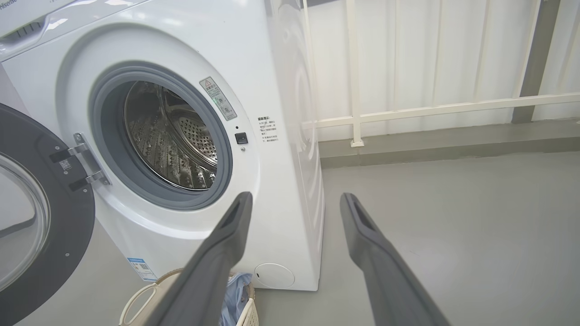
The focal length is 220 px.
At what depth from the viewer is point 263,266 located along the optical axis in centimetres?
55.3

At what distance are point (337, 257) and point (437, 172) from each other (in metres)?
0.662

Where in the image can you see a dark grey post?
[535, 59]

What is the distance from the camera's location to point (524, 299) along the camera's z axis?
18.46 inches

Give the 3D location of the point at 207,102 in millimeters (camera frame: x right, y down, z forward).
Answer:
(-146, -112, 403)

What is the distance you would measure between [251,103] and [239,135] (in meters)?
0.075

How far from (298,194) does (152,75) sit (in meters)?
0.344

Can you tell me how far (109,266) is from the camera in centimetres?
83.7

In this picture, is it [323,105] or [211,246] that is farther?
[323,105]

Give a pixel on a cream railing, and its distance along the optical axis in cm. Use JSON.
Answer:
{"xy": [408, 111], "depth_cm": 106.0}

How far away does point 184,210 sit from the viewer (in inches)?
21.33

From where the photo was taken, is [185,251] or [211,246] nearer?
[211,246]

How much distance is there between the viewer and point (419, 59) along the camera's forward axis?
1003 millimetres

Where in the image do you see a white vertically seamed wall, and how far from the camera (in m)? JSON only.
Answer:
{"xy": [453, 54], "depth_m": 0.968}

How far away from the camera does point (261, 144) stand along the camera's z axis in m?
0.400

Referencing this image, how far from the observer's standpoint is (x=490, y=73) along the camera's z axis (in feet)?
3.176

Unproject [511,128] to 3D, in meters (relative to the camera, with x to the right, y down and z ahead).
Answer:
(1.128, -0.179, 1.068)

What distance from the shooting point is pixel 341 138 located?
1268mm

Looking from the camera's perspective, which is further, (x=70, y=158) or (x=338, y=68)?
(x=338, y=68)

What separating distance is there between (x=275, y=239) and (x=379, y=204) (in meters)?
0.547

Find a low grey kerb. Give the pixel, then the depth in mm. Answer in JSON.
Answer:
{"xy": [431, 144], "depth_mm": 1098}
